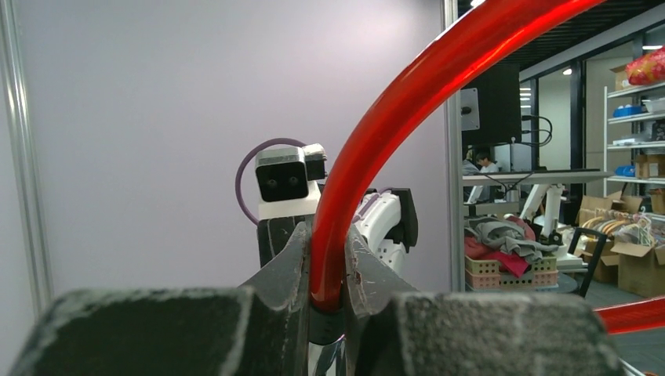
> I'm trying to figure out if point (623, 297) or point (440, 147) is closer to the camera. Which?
point (440, 147)
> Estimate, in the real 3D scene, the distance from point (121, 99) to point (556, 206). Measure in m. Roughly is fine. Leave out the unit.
1.44
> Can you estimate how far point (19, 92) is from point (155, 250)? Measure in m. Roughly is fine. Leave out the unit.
0.48
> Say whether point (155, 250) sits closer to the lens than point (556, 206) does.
Yes
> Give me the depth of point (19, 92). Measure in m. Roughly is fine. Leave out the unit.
0.78
